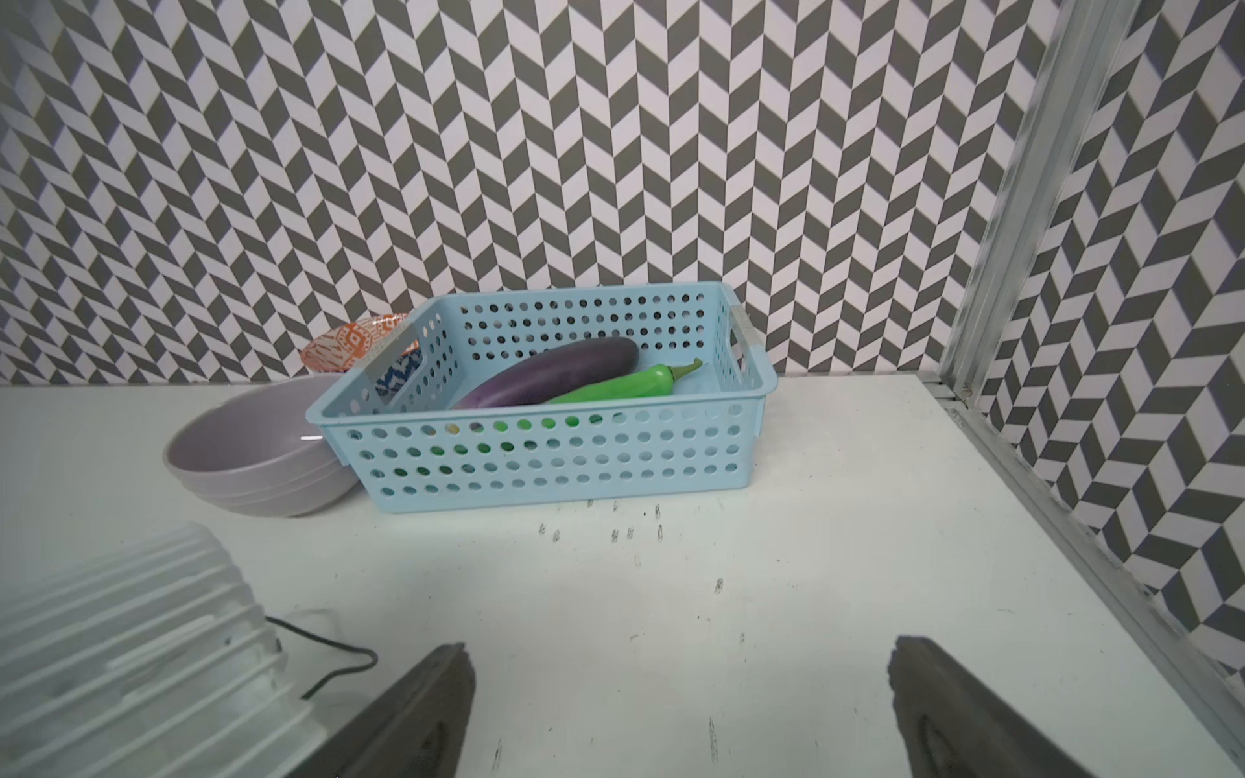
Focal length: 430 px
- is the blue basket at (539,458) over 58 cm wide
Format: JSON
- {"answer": false}
